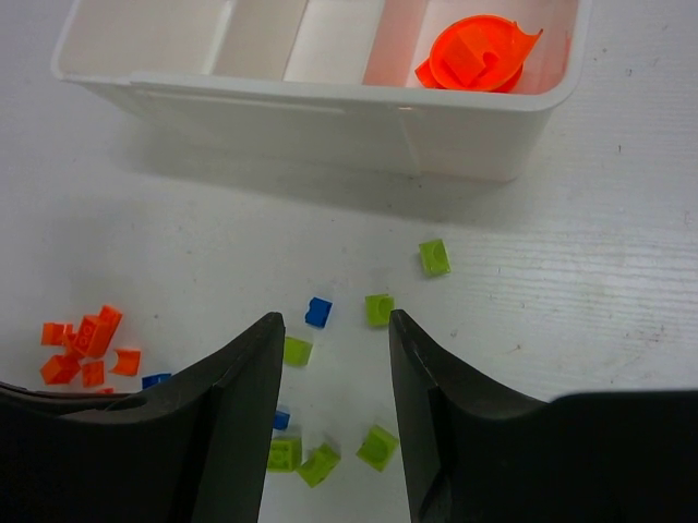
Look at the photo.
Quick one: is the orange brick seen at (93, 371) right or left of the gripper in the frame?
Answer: Left.
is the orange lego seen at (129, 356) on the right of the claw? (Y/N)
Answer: N.
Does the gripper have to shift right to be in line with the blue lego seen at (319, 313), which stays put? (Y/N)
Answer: N.
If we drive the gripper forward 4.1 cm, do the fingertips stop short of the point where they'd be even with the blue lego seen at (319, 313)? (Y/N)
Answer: Y.
